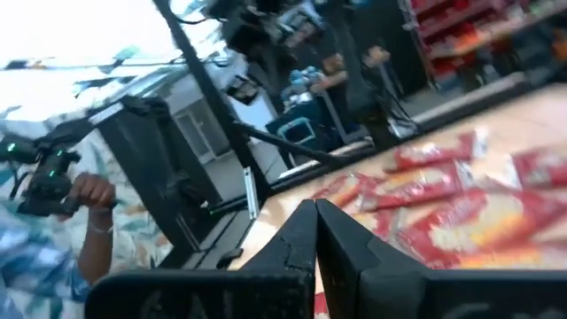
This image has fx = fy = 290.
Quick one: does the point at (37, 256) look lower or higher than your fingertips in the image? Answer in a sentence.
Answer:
The point at (37, 256) is lower in the image.
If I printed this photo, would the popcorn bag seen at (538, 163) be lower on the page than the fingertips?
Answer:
No.
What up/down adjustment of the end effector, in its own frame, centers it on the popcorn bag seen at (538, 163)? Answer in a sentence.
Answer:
It's 8.0 cm down in the gripper's frame.
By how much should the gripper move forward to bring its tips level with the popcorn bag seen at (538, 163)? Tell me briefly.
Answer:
Around 26.3 cm to go.
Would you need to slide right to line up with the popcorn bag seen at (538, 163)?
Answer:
yes
